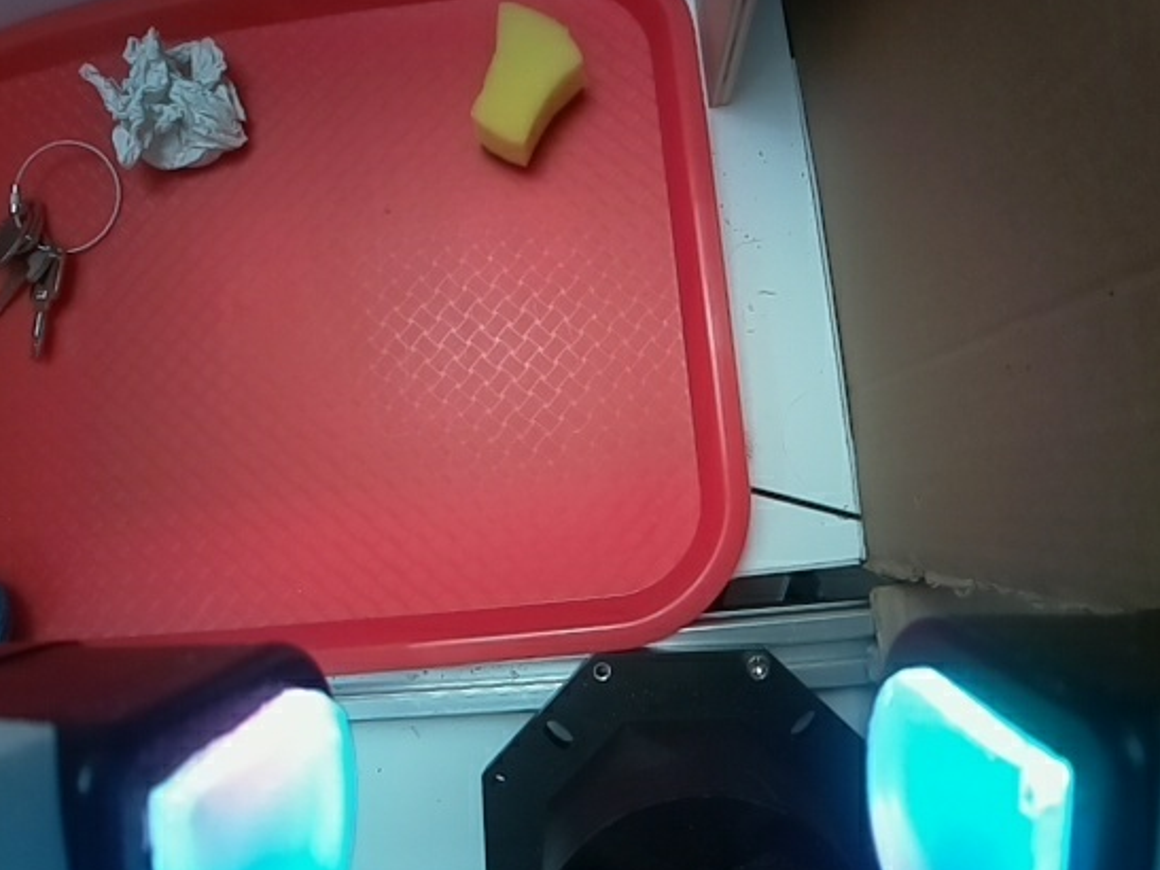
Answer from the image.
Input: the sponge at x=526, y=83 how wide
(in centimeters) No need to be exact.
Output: around 4 centimeters
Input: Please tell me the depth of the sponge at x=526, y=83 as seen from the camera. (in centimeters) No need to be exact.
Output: around 27 centimeters
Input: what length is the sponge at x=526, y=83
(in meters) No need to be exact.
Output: around 0.06 meters
